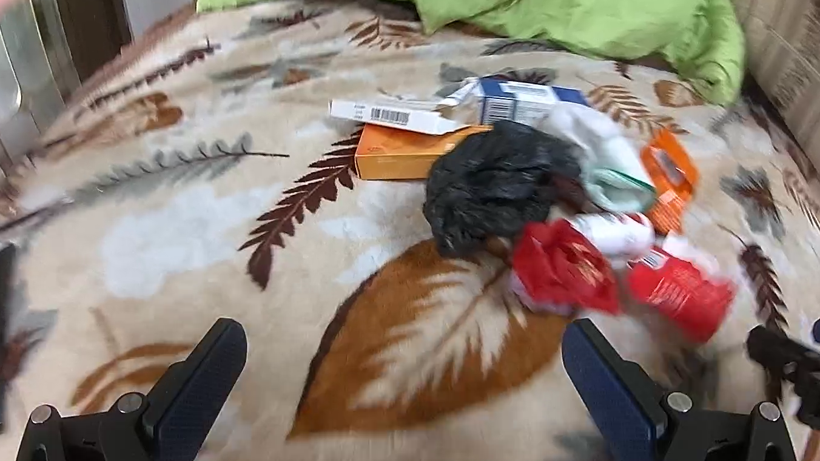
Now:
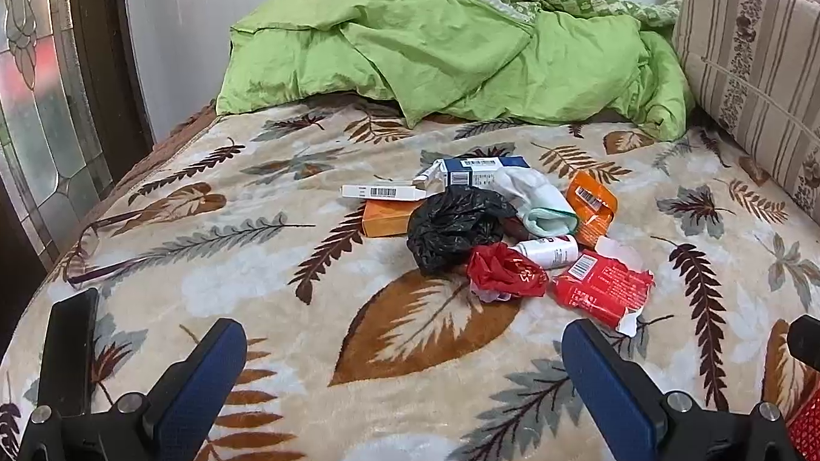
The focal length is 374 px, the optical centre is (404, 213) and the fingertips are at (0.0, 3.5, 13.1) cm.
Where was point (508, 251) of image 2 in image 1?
[571, 233]
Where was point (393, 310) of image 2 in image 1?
[390, 312]
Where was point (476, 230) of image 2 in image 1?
[530, 196]
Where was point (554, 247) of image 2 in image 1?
[624, 231]
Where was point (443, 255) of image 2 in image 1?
[480, 236]
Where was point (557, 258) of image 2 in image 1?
[626, 248]
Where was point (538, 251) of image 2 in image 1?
[604, 234]
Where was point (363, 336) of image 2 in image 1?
[342, 357]
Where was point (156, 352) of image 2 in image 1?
[64, 347]
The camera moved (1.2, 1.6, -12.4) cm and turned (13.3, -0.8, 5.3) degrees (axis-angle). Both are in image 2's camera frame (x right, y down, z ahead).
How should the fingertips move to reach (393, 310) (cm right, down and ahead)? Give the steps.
Match in image 1: (390, 312)
Lens distortion: small
Corrected for the turn = (390, 312) rotated by (-13.3, 0.8, -5.3) degrees = (409, 413)
Disparity in y = 413 - 310 = 103 px
Pixels from centre = 413 - 213 = 200 px
Depth = (focal length * move down - pixels from centre * move ahead) / disparity = (374 * 1.6 - 200 * (-12.4)) / 103 = (598.4 - (-2480)) / 103 = 3078.4 / 103 = 29.9 cm
Right of the camera ≈ -1.0 cm
Down from the camera ≈ 8.0 cm
Offset = (right, down, depth) - fingertips = (-1.0, 8.0, 29.9) - (0.0, 3.5, 13.1) = (-1.0, 4.5, 16.8) cm
Would closing now pinch that exact spot? no
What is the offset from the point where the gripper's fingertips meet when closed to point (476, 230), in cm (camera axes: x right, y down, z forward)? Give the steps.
Match in image 1: (530, 196)
Lens distortion: small
Corrected for the turn = (530, 196) rotated by (-13.3, 0.8, -5.3) degrees = (539, 271)
Disparity in x = 539 - 476 = 63 px
Pixels from centre = 539 - 404 = 135 px
Depth = (focal length * move right - pixels from centre * move ahead) / disparity = (374 * 1.2 - 135 * (-12.4)) / 63 = (448.8 - (-1674)) / 63 = 2122.8 / 63 = 33.7 cm
Right of the camera = (x - centre x) * depth / focal length = (476 - 404) * 33.7 / 374 = 6.5 cm
Down from the camera = (y - centre y) * depth / focal length = (230 - 213) * 33.7 / 374 = 1.5 cm
Offset = (right, down, depth) - fingertips = (6.5, 1.5, 33.7) - (0.0, 3.5, 13.1) = (6.5, -2.0, 20.6) cm
Would closing now pinch that exact spot? no
